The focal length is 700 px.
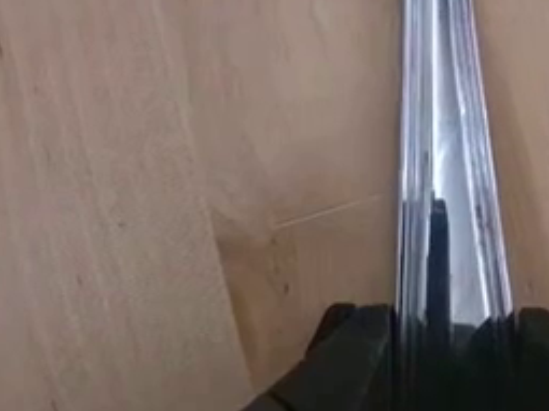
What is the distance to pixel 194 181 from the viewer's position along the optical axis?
9.9 cm

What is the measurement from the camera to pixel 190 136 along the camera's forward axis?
3.91 inches

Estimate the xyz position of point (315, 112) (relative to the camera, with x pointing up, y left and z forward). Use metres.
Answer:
(0.013, -0.006, 0.100)

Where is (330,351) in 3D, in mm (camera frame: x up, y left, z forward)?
(-18, -7, 84)

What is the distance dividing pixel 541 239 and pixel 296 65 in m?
0.043

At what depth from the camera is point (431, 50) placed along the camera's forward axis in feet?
0.329

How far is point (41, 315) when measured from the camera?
98mm

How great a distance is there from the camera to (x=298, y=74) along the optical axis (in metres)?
0.100

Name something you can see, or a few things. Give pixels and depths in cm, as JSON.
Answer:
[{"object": "polished silver metal table knife", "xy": [442, 149], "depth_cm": 10.0}]

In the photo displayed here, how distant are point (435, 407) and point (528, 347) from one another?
0.056ft

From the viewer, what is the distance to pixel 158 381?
0.318 ft

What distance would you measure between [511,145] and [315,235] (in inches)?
1.23

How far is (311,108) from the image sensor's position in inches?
3.94

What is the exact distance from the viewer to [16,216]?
10.0 centimetres
